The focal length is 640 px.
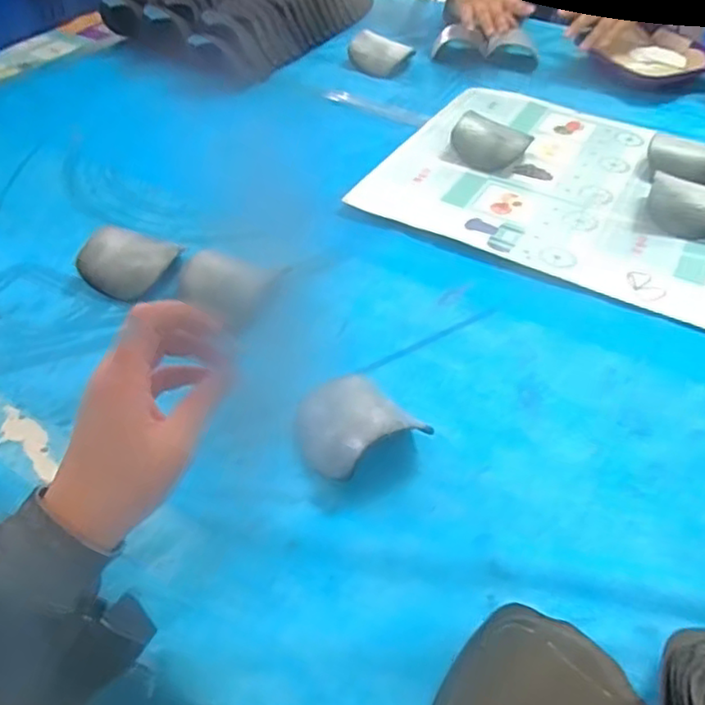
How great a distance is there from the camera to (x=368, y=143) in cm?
84.4

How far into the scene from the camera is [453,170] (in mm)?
803

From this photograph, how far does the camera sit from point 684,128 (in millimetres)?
943

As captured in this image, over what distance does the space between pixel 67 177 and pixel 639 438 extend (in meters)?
0.710

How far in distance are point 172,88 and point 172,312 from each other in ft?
2.507

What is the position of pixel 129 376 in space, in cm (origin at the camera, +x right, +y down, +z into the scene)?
(-11.5, 1.3, 33.1)

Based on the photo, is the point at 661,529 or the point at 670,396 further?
the point at 670,396

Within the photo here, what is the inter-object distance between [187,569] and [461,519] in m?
0.195

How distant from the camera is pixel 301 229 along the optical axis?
70.5 centimetres

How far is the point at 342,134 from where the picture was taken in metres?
0.863

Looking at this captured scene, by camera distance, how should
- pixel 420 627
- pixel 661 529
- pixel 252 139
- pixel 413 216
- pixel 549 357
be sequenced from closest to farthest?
1. pixel 420 627
2. pixel 661 529
3. pixel 549 357
4. pixel 413 216
5. pixel 252 139

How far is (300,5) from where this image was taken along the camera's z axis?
104.2 cm

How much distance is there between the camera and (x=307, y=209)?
28.78 inches

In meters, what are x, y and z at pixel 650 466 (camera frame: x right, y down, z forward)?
(0.229, 0.088, 0.490)

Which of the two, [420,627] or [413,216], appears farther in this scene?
[413,216]

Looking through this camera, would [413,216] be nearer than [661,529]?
No

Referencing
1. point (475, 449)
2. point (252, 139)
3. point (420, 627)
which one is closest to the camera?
point (420, 627)

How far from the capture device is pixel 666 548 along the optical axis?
1.440ft

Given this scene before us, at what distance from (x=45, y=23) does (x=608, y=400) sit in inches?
47.01

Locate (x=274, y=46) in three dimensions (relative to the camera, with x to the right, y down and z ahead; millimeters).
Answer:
(-125, -490, 1021)

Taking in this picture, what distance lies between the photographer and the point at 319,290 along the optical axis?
633mm

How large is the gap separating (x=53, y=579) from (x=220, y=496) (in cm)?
16.2

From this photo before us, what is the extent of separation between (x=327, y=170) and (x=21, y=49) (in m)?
0.680
